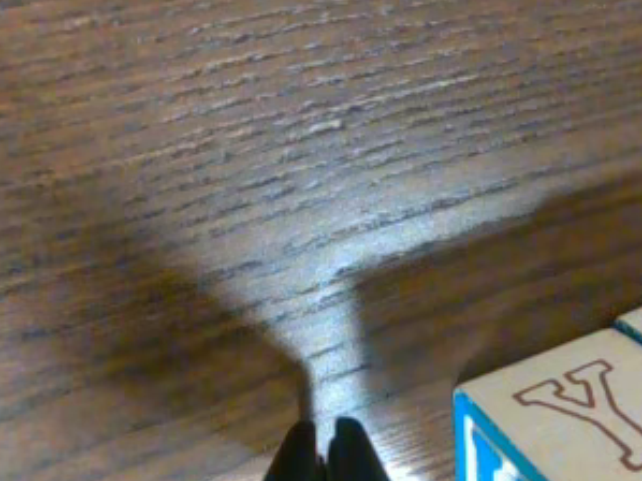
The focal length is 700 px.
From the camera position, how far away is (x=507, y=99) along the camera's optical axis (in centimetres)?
9.2

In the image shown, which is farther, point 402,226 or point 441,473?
point 441,473

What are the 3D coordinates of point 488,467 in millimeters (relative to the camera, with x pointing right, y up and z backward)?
(25, -33, -103)

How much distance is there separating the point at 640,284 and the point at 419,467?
48 millimetres

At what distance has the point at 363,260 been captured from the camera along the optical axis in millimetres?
93

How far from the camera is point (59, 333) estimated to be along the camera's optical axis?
81mm

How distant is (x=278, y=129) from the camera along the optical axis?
8.1 centimetres

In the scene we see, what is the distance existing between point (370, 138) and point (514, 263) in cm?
3.3

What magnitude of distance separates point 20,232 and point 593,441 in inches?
3.02

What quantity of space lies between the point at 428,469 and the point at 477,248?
0.039 meters

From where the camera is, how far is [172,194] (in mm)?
80

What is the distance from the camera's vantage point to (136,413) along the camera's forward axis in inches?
3.52

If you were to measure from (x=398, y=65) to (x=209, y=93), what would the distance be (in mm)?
23

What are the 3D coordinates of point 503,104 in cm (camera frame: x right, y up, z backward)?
(2.4, 1.8, -9.2)

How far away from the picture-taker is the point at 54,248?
7.7 centimetres

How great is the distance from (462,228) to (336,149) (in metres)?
0.024

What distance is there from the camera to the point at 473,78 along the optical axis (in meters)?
0.089

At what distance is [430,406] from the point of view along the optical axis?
109 millimetres

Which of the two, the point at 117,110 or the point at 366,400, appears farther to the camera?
the point at 366,400

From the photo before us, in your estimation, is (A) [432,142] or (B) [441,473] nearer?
(A) [432,142]

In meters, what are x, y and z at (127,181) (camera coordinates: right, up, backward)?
(-0.021, 0.007, -0.077)
